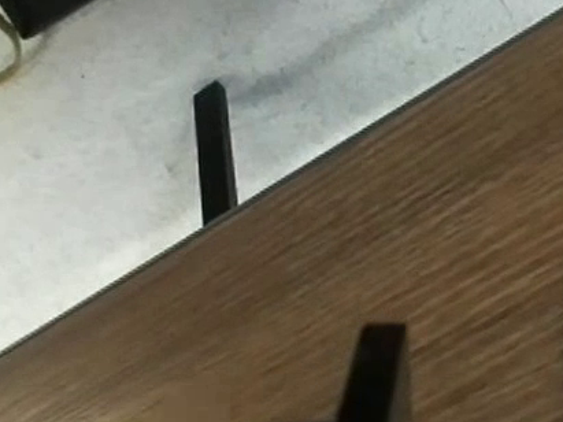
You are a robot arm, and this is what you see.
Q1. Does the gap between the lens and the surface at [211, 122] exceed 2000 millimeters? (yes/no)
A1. no

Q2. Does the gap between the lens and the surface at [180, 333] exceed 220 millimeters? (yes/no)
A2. yes

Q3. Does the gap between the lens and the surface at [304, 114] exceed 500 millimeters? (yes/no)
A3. yes

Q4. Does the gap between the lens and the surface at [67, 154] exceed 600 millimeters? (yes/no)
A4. yes

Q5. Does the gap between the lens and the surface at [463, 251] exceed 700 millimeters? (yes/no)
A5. no

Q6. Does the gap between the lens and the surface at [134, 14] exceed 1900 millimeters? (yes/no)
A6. no

